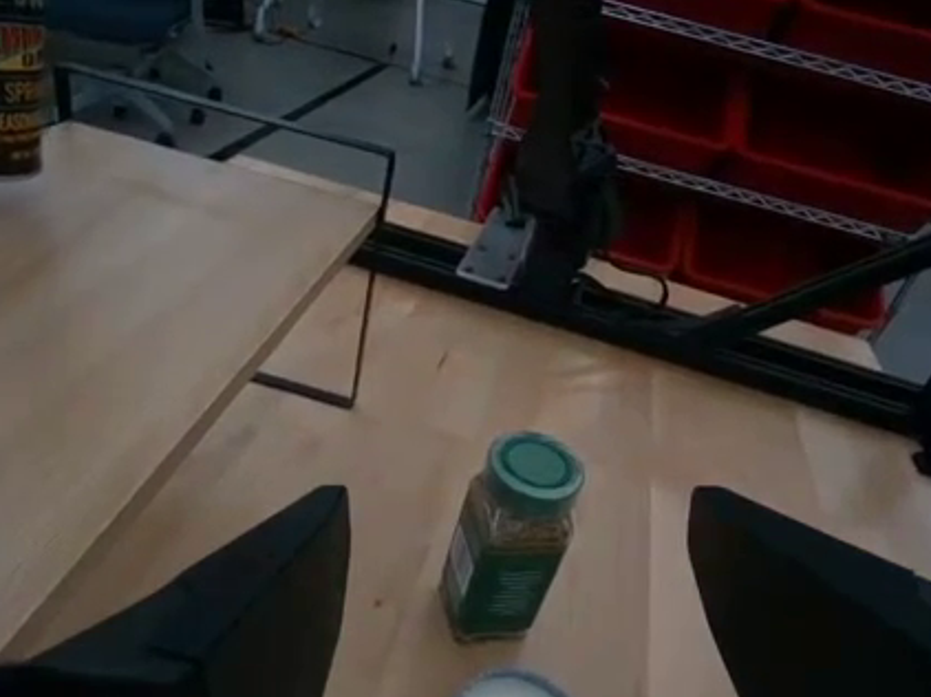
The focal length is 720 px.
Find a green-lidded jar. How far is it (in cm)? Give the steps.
Position in the image: (512, 534)
Opposite edges: (458, 522), (562, 557)
Apparent size = √((562 - 458)² + (557 - 522)²) = 110 px
Physical size ≈ 5.2 cm
Depth = focal length × physical size / apparent size = 720 × 5.2 / 110 = 34.0 cm
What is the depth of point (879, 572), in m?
0.075
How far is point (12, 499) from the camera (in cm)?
19.3
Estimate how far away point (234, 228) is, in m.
0.355
